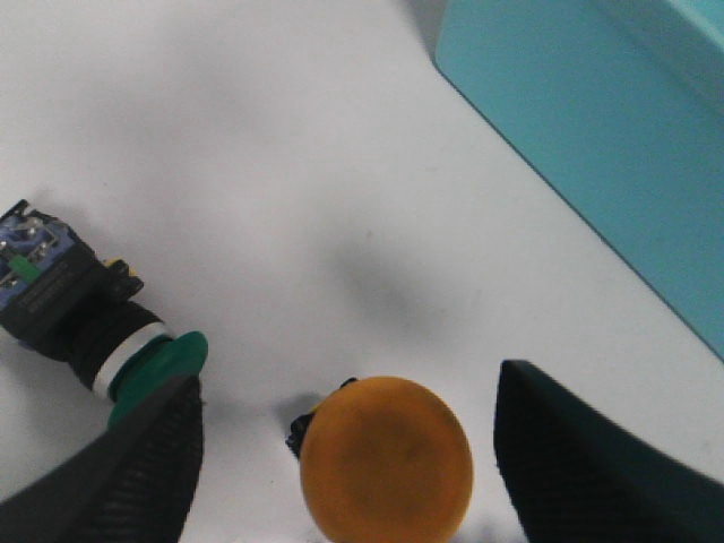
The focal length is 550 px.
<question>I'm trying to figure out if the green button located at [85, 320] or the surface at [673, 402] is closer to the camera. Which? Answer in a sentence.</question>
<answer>Between the green button located at [85, 320] and the surface at [673, 402], the one closer to the camera is the green button located at [85, 320].</answer>
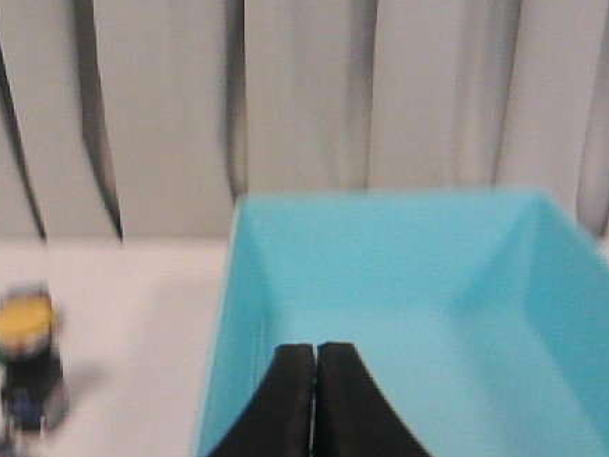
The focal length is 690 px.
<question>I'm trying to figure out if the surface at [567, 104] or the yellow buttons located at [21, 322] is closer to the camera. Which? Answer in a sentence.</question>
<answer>Between the surface at [567, 104] and the yellow buttons located at [21, 322], the one closer to the camera is the yellow buttons located at [21, 322].</answer>
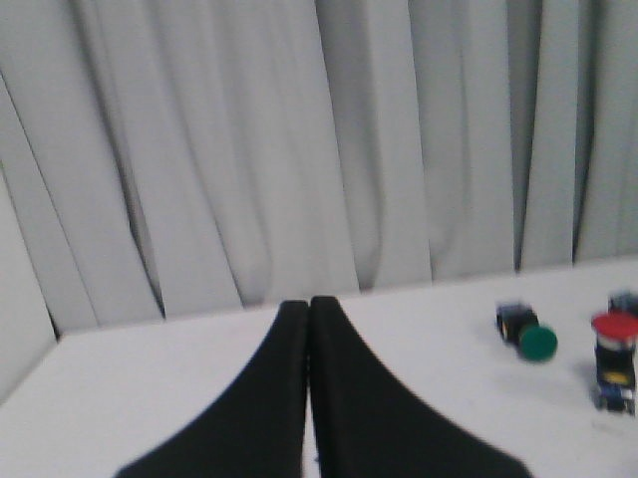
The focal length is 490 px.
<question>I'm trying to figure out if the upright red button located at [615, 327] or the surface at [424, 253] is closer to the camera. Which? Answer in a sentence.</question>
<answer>Between the upright red button located at [615, 327] and the surface at [424, 253], the one closer to the camera is the upright red button located at [615, 327].</answer>
